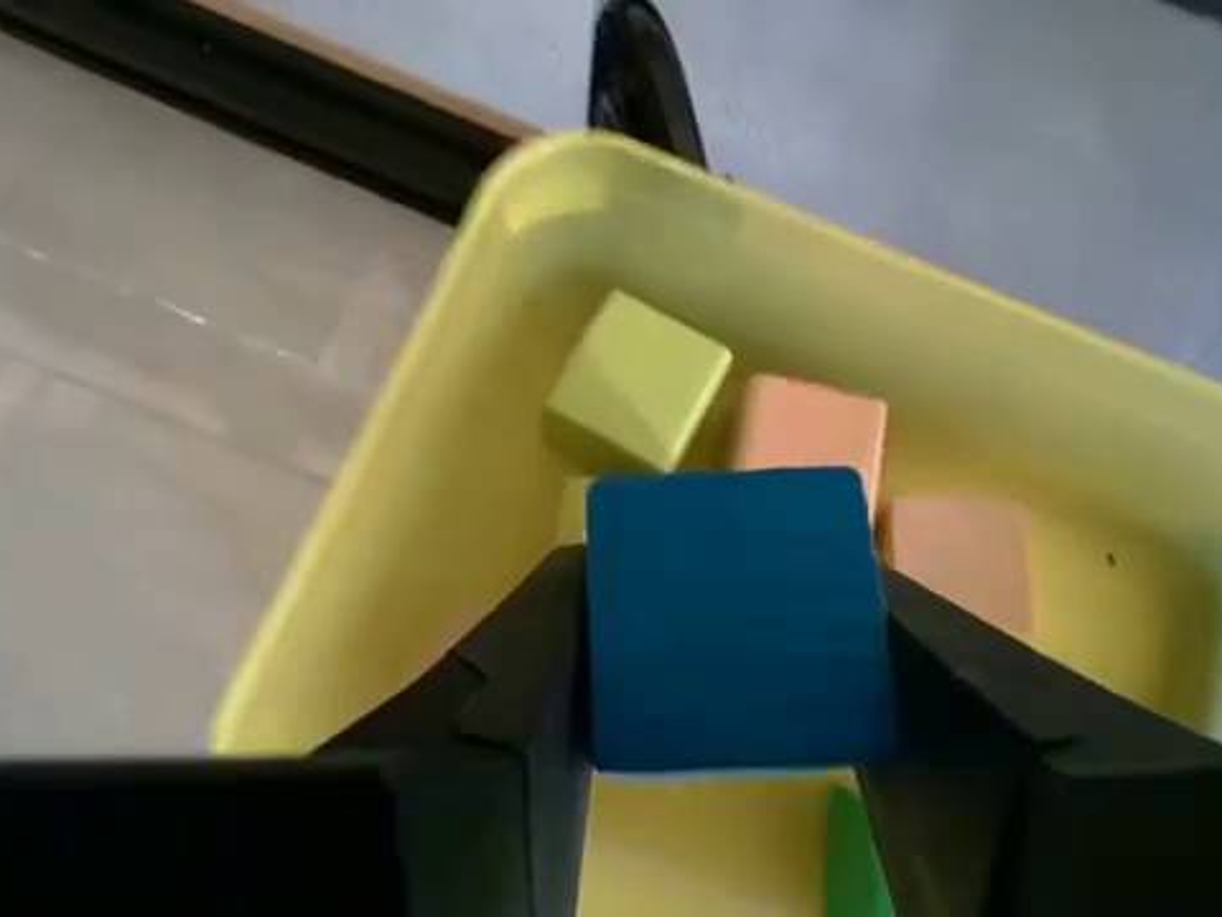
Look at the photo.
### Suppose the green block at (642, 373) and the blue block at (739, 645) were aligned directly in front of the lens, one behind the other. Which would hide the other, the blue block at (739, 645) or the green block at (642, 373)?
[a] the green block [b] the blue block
b

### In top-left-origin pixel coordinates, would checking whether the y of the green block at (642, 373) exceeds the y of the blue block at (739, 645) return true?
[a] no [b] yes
a

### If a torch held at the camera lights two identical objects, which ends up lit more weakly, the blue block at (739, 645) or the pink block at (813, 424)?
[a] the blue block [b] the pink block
b

